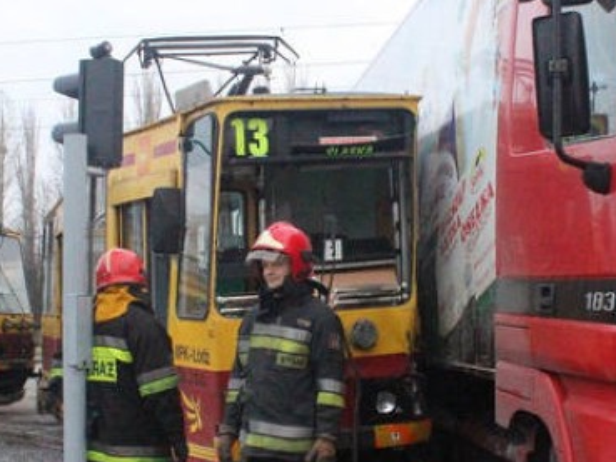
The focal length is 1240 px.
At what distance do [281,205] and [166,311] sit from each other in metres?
1.15

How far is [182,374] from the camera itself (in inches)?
304

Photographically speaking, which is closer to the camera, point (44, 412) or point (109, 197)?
point (109, 197)

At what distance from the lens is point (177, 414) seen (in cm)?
609

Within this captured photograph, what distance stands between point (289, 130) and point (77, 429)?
2294mm

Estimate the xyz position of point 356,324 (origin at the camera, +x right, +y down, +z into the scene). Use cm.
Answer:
(29, 55, 732)

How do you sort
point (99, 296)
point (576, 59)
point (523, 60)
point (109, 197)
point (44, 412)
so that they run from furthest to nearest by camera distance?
point (44, 412) > point (109, 197) > point (99, 296) > point (523, 60) > point (576, 59)

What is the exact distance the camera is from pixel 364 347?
24.0ft

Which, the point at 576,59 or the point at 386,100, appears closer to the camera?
the point at 576,59

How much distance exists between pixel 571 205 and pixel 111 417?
2.72 m

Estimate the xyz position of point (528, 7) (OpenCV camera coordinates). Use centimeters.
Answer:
(94, -95, 529)

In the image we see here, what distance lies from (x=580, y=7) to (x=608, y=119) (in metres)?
0.59

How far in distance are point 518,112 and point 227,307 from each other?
8.45 feet

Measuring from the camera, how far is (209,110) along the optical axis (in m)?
7.38

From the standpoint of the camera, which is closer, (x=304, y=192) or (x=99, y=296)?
(x=99, y=296)

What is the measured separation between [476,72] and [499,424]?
6.70ft

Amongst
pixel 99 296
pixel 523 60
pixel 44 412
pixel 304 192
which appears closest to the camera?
pixel 523 60

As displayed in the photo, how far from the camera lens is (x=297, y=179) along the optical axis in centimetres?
752

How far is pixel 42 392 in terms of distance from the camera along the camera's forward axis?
17.2 metres

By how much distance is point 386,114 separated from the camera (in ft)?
24.9

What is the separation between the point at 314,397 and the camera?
5717mm

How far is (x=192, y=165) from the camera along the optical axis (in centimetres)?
759

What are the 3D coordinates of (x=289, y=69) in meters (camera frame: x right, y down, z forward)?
(-0.17, -1.59, 12.31)
